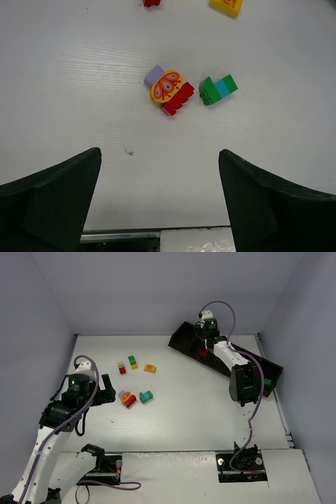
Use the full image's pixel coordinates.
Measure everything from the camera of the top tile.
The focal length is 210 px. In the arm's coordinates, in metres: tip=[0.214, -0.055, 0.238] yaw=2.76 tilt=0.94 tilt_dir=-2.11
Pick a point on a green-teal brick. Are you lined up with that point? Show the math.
Green-teal brick: at (217, 89)
Where the gripper would land, going straight down: (137, 143)
Gap right in the picture ≈ 0.140 m
Gap up in the picture ≈ 0.097 m
Picture right, in the arm's axes = (cos(yaw), sin(yaw)) = (cos(2.76), sin(2.76)) = (-0.928, 0.372)
Picture up, in the arm's axes = (-sin(yaw), cos(yaw)) = (-0.372, -0.928)
Move = gap right * picture right + gap up * picture up = 0.140 * (-0.928, 0.372) + 0.097 * (-0.372, -0.928) = (-0.166, -0.038) m
Goal = tip + move = (0.214, -0.055) + (-0.166, -0.038) = (0.048, -0.093) m
Distance to move = sqrt((-0.166)^2 + (-0.038)^2) = 0.170 m
Lined up (within 0.02 m)? 0.170 >= 0.02, so no
